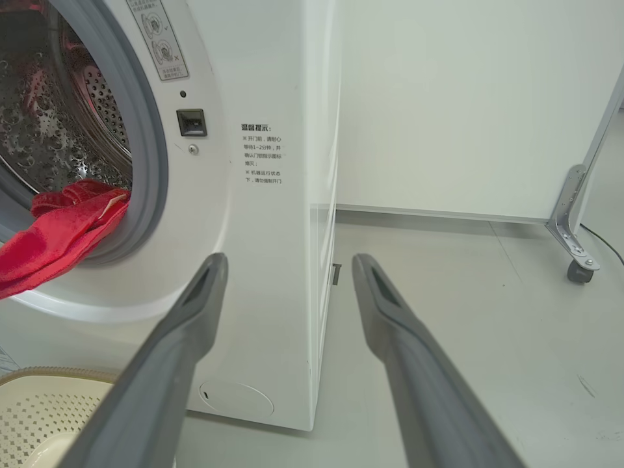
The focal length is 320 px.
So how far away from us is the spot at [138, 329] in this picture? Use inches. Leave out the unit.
13.4
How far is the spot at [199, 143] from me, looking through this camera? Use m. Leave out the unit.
0.242
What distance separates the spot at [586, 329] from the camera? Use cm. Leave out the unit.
62.3
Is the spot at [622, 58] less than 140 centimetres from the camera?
yes
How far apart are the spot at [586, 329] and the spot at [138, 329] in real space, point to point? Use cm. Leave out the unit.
77.5
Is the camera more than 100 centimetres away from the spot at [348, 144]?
no
